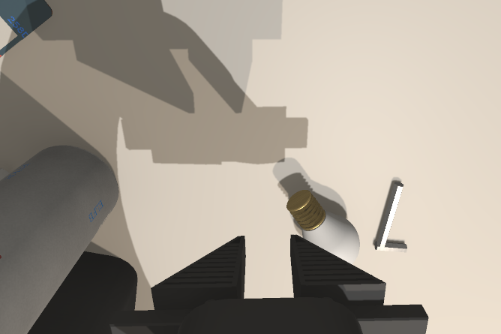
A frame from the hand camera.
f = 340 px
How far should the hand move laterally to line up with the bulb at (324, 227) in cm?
right by 3.2
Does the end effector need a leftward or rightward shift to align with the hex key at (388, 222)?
right
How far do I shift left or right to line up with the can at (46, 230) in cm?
left by 9.4
